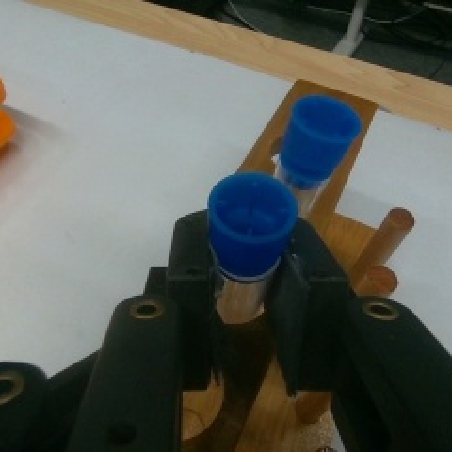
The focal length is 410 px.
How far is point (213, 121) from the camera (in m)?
0.289
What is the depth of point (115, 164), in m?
0.261
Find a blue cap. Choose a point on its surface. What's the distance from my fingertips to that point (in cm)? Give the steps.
Where the fingertips would meet: pixel (231, 249), depth ≈ 11.2 cm
Blue cap: pixel (251, 202), depth ≈ 6.9 cm
Forward = object depth - fingertip depth = 6.9 - 11.2 = -4.3 cm
Right of the fingertips ≈ 0.0 cm
Down from the fingertips ≈ -1.0 cm
Distance = √(forward² + right² + down²) = √((-4.3)² + 0.0² + (-1.0)²) = 4.4 cm
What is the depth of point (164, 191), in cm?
24.8
